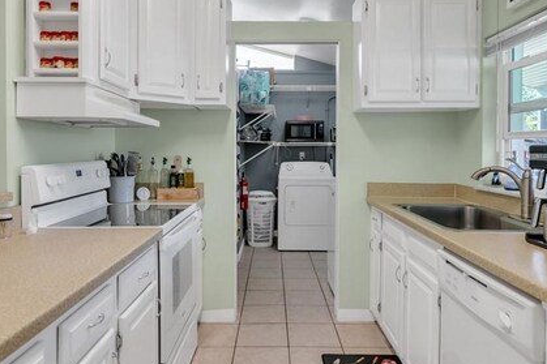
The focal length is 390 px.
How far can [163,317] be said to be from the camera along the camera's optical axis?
179 cm

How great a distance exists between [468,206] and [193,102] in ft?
6.15

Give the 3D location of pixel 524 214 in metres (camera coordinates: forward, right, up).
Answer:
(1.97, 1.24, -0.16)

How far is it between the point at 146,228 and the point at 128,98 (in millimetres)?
845

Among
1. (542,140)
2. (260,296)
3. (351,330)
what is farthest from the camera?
(260,296)

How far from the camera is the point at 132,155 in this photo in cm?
273

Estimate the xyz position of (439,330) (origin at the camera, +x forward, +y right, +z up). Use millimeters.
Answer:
(1707, 705, -632)

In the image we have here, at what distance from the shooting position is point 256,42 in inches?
112

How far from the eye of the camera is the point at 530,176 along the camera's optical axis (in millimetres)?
1931

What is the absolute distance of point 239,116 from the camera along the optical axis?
206 inches

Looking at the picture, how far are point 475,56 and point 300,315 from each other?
7.18 ft

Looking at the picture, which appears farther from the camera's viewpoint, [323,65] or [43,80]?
[323,65]

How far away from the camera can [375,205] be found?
2697 millimetres

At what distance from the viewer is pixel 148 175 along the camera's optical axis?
2872mm

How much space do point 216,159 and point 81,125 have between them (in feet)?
3.23

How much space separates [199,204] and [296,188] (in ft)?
7.78

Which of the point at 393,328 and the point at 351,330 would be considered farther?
the point at 351,330

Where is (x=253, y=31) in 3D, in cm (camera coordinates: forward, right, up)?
(285, -15, 111)

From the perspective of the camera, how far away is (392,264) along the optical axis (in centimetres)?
240

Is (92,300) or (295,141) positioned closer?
(92,300)

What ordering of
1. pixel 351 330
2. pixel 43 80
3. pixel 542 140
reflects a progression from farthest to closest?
pixel 351 330 > pixel 542 140 > pixel 43 80

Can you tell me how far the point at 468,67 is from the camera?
2.53 m

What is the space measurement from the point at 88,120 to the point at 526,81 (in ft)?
8.07
